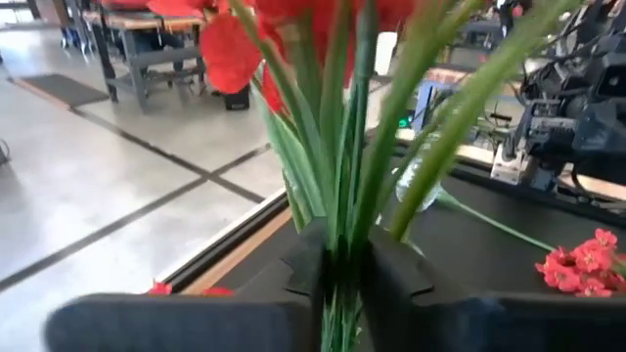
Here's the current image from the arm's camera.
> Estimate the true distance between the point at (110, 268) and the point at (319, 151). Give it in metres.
1.79 m
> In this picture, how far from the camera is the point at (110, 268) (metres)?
1.52 m
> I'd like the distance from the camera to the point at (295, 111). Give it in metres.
0.10 m
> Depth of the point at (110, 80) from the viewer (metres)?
3.52 m
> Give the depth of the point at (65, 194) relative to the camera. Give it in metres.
2.02 m
